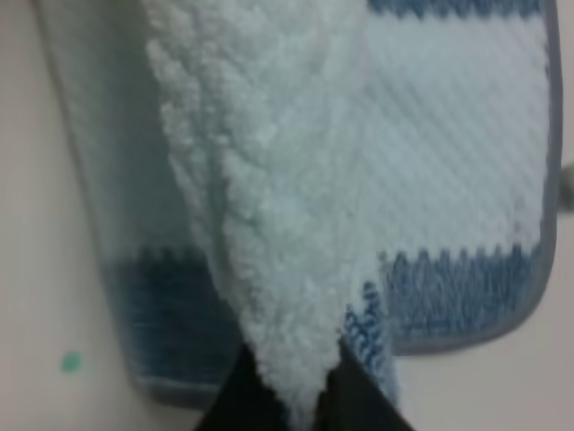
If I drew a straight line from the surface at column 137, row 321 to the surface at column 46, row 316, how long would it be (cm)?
3.3 centimeters
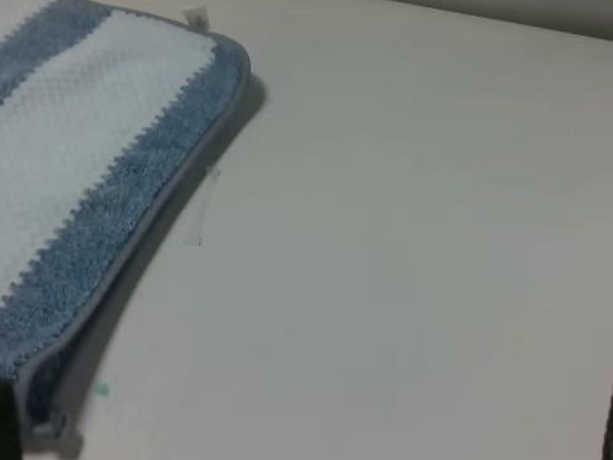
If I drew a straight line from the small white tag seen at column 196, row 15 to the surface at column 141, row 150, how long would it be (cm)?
16.3 centimeters
